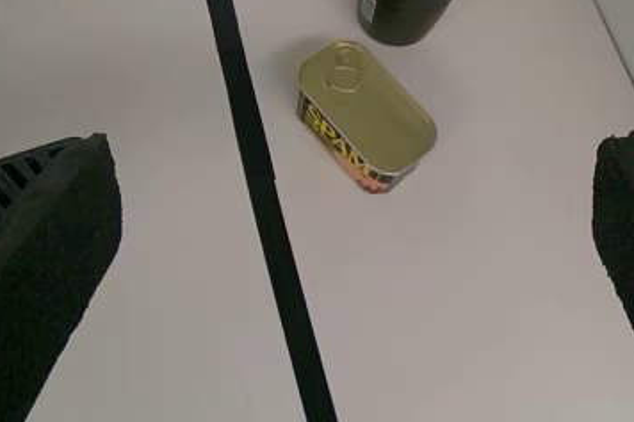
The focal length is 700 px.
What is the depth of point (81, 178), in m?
0.102
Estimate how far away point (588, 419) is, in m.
0.453
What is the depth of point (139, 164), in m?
0.467
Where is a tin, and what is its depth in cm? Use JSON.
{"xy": [365, 114], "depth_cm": 46.4}
